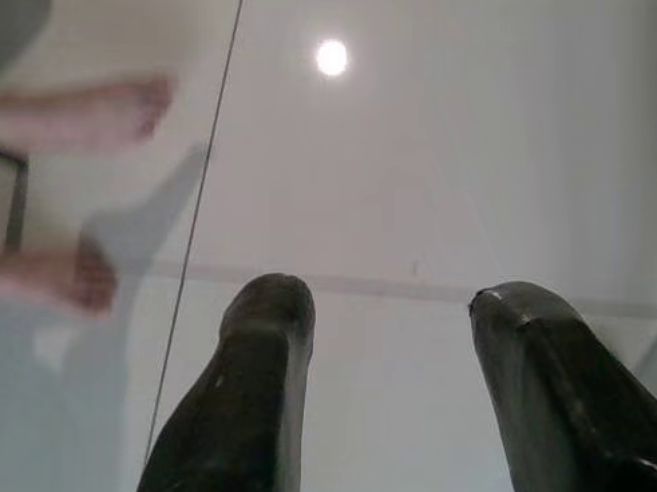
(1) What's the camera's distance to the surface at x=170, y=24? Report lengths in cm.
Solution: 83.9 centimetres
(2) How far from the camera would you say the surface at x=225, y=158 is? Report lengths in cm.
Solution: 76.2 centimetres
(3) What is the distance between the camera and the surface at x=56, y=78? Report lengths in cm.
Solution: 87.6 centimetres
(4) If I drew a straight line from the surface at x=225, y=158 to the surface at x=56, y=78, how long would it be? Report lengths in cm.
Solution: 34.6 centimetres
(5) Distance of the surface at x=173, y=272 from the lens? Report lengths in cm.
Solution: 75.6 centimetres
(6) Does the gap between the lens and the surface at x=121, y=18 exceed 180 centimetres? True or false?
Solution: false
